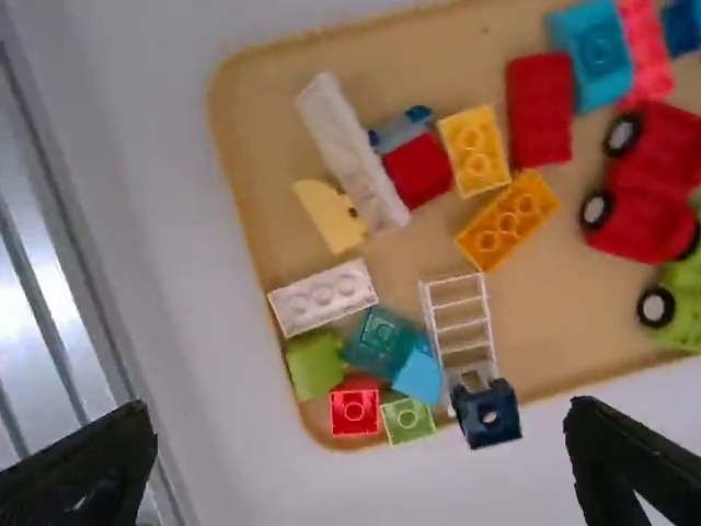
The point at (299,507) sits 32 cm from the camera.
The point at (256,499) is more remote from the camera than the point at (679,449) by 24 cm.
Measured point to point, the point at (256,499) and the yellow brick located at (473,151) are 29 cm apart.
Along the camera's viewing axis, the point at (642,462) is 7 cm out.
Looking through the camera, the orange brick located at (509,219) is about 27 cm away.
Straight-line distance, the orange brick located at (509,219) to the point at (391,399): 14 cm.
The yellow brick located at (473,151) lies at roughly 25 cm from the camera.
